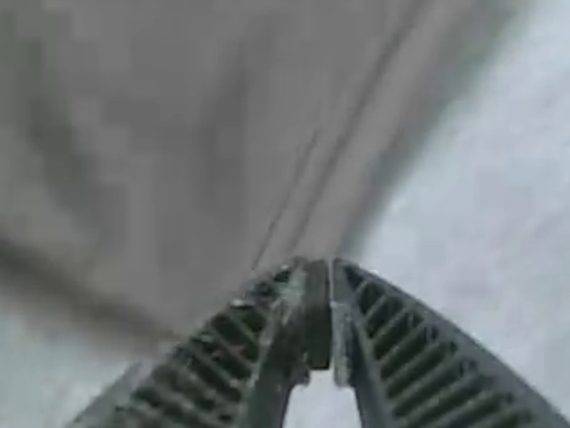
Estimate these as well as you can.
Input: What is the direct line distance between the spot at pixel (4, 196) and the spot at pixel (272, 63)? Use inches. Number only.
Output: 2.8
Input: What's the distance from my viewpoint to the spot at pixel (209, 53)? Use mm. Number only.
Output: 198
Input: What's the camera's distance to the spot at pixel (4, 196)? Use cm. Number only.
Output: 20.5
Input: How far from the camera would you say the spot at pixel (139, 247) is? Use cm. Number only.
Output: 20.6
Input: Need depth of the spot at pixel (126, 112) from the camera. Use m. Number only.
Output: 0.201
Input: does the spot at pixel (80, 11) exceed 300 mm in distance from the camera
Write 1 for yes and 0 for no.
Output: 0
